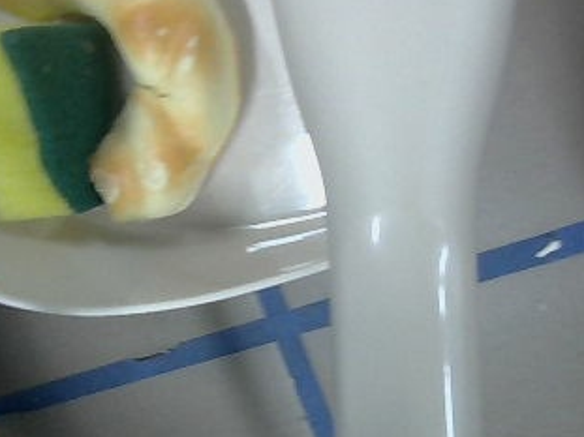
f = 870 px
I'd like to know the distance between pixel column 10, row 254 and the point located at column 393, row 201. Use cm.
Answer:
approx. 20.3 cm
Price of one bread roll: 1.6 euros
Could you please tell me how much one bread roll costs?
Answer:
One bread roll costs 1.6 euros.
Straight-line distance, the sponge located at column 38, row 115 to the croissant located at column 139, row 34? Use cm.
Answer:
approx. 3.9 cm
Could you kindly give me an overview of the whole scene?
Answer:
A white dish at the upper left holds a golden-brown, curved item that looks like bread, next to a yellow and dark green item that looks like a sponge. A smooth, pale, handle-like object stretches from top to bottom in the foreground. Blue strips cross on the grey surface below.
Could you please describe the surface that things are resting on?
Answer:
It is a plain grey surface marked with strips of blue tape.
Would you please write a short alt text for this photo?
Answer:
A close-up of a white dish holding a curved, bread-like item and a yellow and green item, with a smooth pale object in front.
